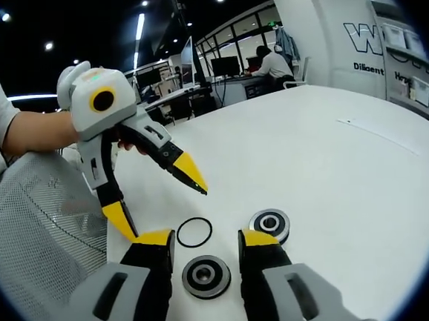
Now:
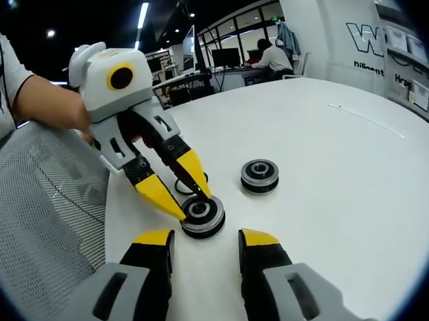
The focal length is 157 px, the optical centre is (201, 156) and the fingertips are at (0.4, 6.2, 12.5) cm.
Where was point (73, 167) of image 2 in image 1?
[69, 199]
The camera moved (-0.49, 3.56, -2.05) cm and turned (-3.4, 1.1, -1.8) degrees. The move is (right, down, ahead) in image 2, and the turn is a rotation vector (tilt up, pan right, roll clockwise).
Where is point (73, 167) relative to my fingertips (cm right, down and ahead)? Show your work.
Same point in image 1: (69, 199)
Lens distortion: too large to triangulate
Estimated depth ≈ 20.6 cm
Right of the camera ≈ -22.2 cm
Down from the camera ≈ 1.9 cm
From the fingertips = (right, down, depth) - fingertips = (-22.2, 1.9, 20.6) - (0.4, 6.2, 12.5) = (-22.6, -4.3, 8.1) cm
Between the fingers? no
